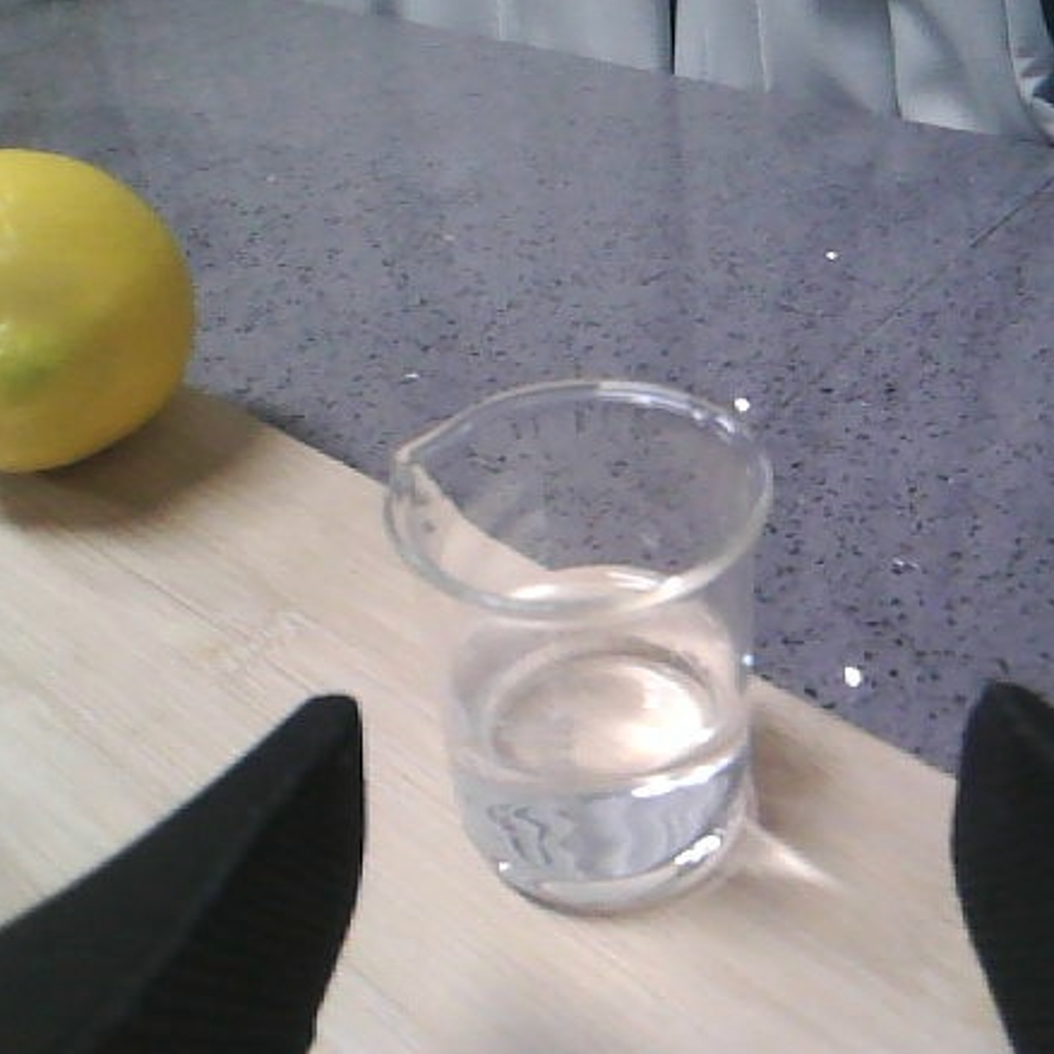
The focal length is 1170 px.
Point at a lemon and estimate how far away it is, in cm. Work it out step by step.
Pixel: (49, 291)
Edge pixels: (48, 154), (48, 466)
Span in the image = 466 − 154 = 312 px
Real span ≈ 6.2 cm
Depth = focal length × real span / span in the image = 1170 × 6.2 / 312 = 23.2 cm
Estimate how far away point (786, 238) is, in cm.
40.4
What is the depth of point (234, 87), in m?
0.55
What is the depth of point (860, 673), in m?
0.23
